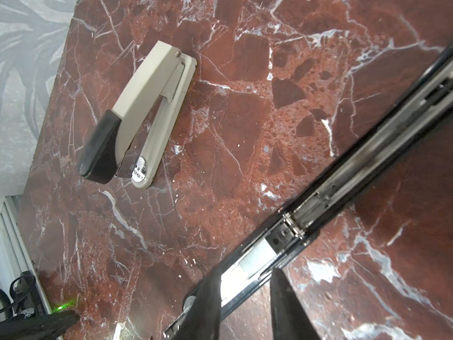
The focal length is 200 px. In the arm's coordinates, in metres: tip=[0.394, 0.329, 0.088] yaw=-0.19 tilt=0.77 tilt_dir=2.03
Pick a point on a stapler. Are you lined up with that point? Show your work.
Stapler: at (163, 74)
Going straight down, the gripper lands at: (276, 249)
Gap right in the picture ≈ -0.111 m
Gap up in the picture ≈ 0.143 m
Picture right, in the arm's axes = (cos(yaw), sin(yaw)) = (cos(-0.19), sin(-0.19)) = (0.982, -0.189)
Picture up, in the arm's axes = (-sin(yaw), cos(yaw)) = (0.189, 0.982)
Move = gap right · picture right + gap up · picture up = -0.111 · (0.982, -0.189) + 0.143 · (0.189, 0.982) = (-0.082, 0.161) m
New position = tip + move = (0.394, 0.329) + (-0.082, 0.161) = (0.312, 0.490) m
Distance to move = √((-0.082)² + 0.161²) = 0.181 m
Lined up (within 0.02 m)? 0.181 ≥ 0.02, so no
